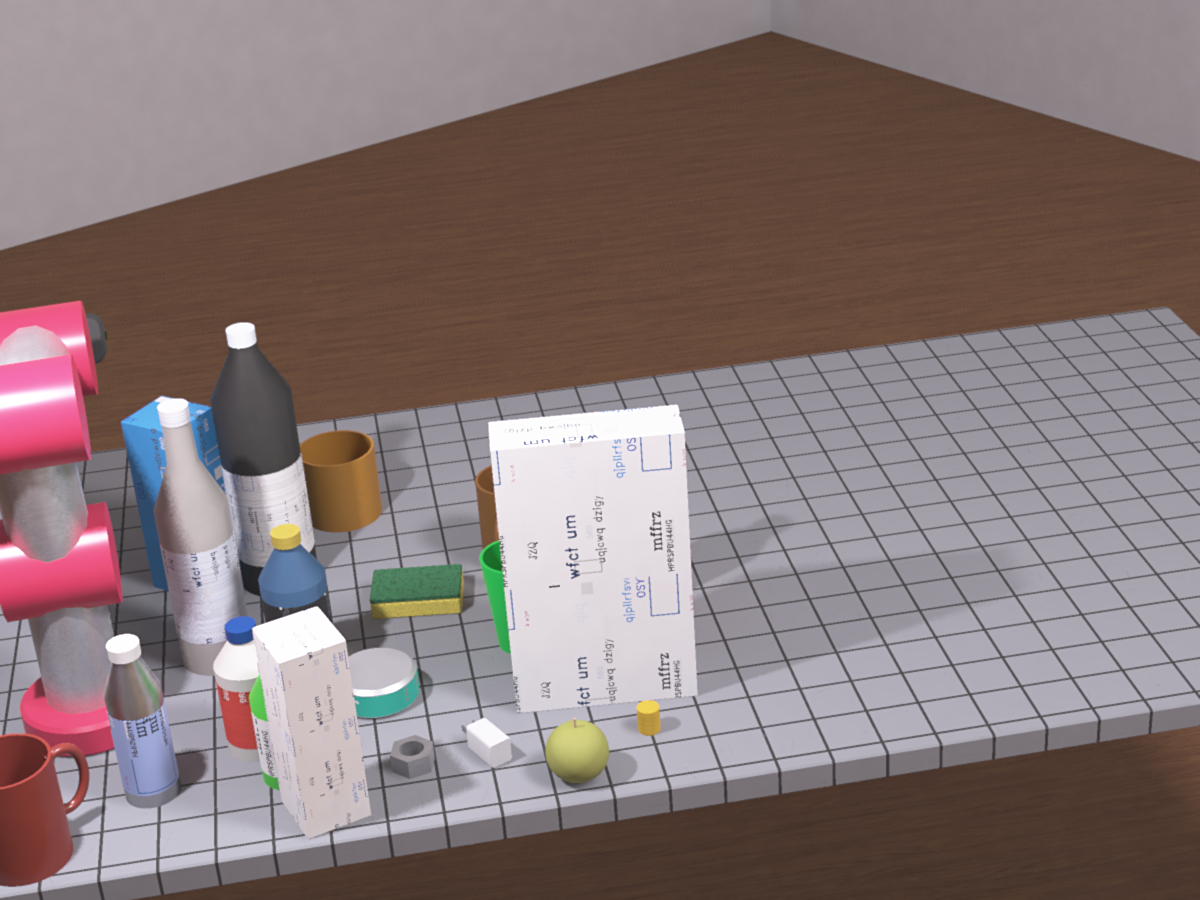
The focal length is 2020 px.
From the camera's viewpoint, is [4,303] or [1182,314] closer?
[1182,314]

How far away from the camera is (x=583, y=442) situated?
1896 millimetres

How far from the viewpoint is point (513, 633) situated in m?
1.988

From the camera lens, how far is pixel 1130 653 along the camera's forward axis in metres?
2.058

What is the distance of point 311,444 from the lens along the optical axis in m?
2.408

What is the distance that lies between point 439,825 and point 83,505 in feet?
1.512

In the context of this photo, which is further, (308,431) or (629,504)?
(308,431)

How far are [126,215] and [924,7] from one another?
2.308 meters

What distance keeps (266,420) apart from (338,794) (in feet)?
1.539

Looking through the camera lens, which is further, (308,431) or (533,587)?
(308,431)

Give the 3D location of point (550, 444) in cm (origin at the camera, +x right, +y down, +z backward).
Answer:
(-4.7, -0.5, -189.4)

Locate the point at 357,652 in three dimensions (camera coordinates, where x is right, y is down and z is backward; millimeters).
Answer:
(-251, 210, -2087)

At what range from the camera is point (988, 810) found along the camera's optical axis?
2895 millimetres

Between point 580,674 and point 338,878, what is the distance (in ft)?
3.231

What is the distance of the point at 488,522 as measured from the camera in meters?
2.244

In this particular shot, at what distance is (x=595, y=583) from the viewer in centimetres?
196.9

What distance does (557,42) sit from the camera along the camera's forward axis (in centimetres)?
588.1
